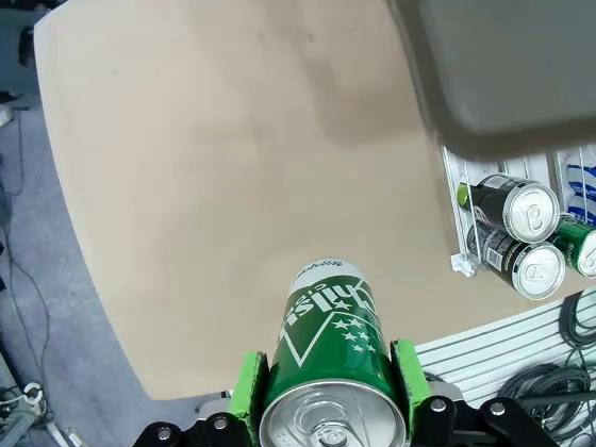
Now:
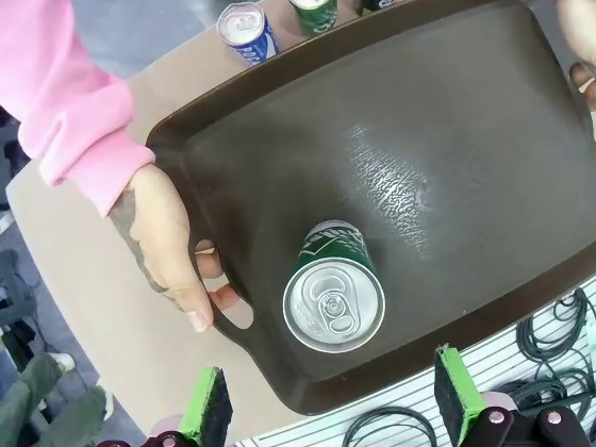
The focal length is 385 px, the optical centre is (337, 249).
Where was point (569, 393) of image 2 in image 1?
[592, 387]
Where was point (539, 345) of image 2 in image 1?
[577, 329]
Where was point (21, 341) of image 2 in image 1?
out of view
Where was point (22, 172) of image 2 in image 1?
[64, 5]
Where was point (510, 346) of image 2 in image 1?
[551, 324]
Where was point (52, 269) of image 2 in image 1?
[65, 124]
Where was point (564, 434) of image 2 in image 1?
on the gripper
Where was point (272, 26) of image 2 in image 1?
out of view
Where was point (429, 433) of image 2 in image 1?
hidden
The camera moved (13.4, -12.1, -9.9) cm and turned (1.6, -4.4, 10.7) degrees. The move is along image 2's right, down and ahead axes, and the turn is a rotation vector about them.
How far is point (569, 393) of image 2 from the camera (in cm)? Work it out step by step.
In image 1: (592, 387)
Lens distortion: too large to triangulate
Depth ≈ 75.6 cm
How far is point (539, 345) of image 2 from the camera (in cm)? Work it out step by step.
In image 1: (577, 329)
Lens distortion: too large to triangulate
Depth ≈ 72.6 cm
